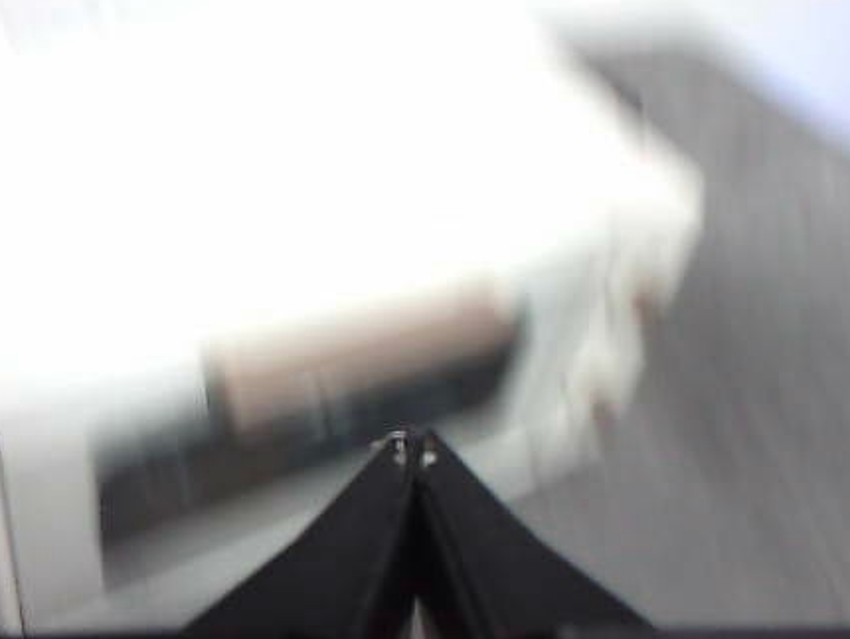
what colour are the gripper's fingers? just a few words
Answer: they're black
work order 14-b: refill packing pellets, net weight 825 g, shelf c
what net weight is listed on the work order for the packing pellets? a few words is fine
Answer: 825 g
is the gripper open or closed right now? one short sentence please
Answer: the gripper looks closed, with its tips together.
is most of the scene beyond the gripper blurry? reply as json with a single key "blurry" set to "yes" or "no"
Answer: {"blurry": "yes"}
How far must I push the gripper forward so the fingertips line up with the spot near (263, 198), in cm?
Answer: 29cm
